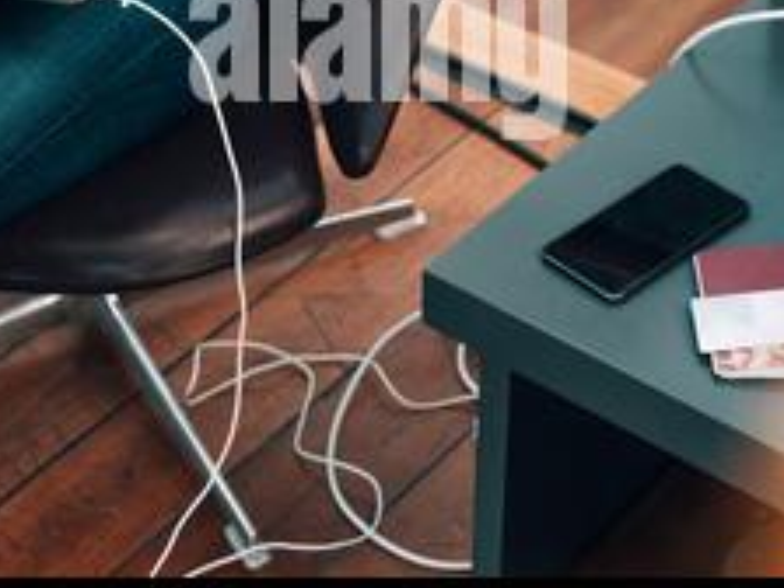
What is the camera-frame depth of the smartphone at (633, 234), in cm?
152.9
